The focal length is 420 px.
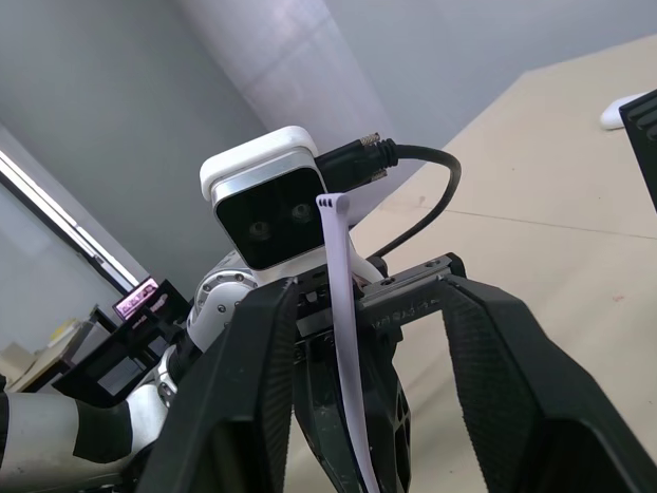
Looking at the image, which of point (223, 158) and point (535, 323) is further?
point (223, 158)

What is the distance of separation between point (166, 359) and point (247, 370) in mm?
294

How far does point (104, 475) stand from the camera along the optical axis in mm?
301

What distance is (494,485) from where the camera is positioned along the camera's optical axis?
71 millimetres

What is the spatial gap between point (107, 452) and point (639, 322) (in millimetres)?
385

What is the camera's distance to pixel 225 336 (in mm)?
70

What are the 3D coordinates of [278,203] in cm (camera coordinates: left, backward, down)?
(1.9, -15.4, -1.6)

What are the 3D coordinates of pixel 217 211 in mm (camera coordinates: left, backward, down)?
(40, -150, -13)

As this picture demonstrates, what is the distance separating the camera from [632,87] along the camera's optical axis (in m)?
0.520

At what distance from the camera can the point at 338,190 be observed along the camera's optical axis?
0.562ft

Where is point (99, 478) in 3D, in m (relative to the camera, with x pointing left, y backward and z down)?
(0.167, -0.299, 0.170)

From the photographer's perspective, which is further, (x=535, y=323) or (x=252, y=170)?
(x=252, y=170)

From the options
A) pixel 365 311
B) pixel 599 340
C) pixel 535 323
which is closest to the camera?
pixel 535 323

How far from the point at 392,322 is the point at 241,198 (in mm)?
70

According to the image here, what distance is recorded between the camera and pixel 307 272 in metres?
0.169

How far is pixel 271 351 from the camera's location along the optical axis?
0.066 meters

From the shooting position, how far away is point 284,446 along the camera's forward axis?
2.63 inches

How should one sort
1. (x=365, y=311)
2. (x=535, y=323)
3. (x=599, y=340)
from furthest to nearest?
(x=599, y=340)
(x=365, y=311)
(x=535, y=323)

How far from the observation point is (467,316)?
80 mm

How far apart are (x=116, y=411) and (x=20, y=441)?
0.078 metres

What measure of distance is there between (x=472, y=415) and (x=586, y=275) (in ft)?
1.015

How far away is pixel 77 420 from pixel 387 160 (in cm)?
29.1
